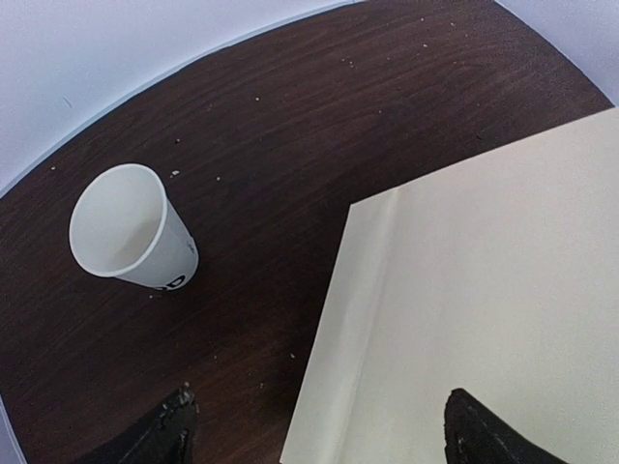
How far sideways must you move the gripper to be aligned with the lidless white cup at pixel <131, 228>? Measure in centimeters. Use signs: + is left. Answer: 17.6
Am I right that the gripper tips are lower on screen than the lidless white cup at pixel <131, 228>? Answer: yes
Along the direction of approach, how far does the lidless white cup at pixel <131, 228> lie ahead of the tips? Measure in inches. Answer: 7.2
